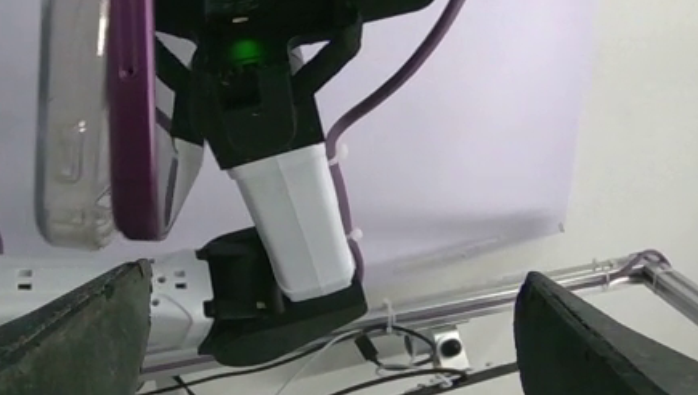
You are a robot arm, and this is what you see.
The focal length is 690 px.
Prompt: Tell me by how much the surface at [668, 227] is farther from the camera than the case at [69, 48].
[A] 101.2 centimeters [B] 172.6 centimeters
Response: [A]

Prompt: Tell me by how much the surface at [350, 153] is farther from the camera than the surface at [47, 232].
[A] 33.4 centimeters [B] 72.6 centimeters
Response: [B]

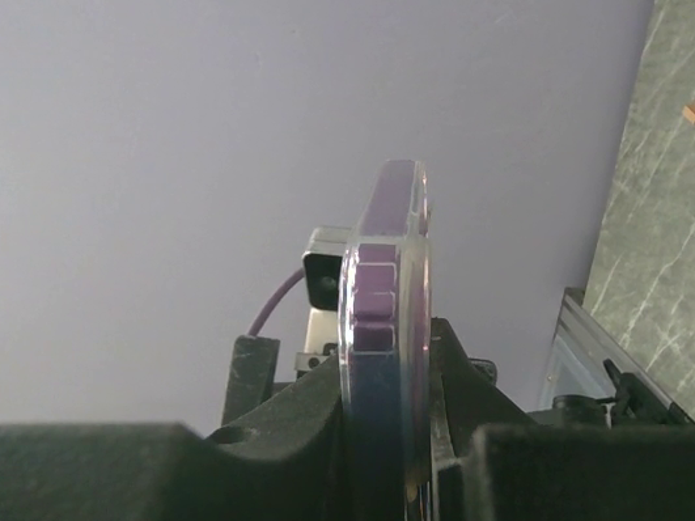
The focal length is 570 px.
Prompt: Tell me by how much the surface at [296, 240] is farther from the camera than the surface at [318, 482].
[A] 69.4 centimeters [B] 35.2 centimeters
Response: [A]

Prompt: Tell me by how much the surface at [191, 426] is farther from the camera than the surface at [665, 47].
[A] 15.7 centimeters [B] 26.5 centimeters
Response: [B]

